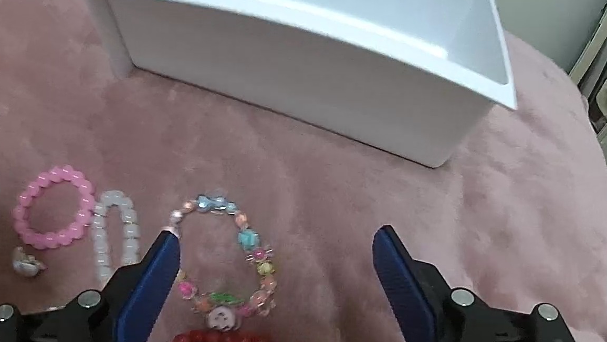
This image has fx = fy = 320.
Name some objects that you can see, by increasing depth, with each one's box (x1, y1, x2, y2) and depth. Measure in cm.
1. colorful bead bracelet: [165, 195, 277, 331], 16.7 cm
2. small white earring: [12, 246, 47, 277], 16.9 cm
3. white bead bracelet: [91, 190, 140, 284], 18.7 cm
4. pink bead bracelet: [12, 165, 95, 250], 19.3 cm

